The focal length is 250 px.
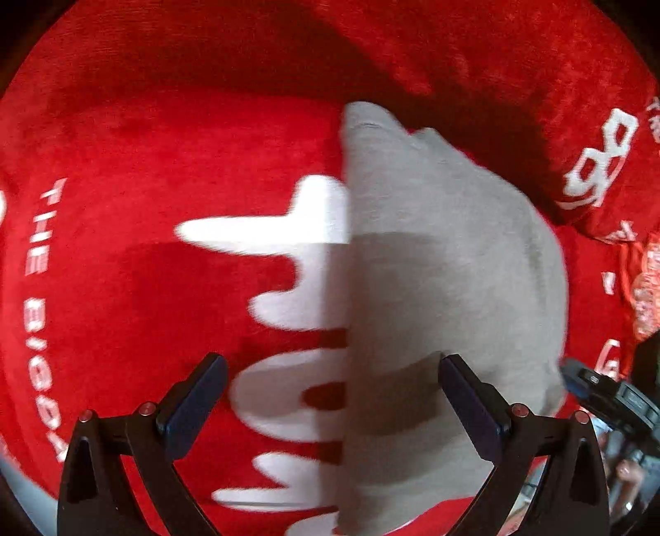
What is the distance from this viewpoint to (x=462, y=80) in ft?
0.351

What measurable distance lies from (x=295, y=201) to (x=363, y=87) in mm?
92

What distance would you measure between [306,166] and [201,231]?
0.272 feet

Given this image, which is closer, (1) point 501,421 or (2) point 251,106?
(1) point 501,421

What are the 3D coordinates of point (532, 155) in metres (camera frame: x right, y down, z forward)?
(0.188, -0.116, 0.160)

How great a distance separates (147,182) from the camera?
0.448ft

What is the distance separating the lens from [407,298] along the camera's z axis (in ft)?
0.408

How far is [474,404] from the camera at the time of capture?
8.3 centimetres

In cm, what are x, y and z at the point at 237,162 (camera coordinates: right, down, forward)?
(-6.5, -8.1, 15.4)

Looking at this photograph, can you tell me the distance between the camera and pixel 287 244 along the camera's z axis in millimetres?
154

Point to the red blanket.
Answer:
(144, 165)

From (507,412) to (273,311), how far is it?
0.431ft

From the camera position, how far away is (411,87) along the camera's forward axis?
0.414 feet

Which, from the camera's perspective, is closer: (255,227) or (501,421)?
(501,421)

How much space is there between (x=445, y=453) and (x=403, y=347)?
0.079 metres

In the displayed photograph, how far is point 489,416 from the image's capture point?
0.069 m

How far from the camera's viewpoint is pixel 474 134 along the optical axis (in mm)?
165

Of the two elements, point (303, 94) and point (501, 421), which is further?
point (303, 94)
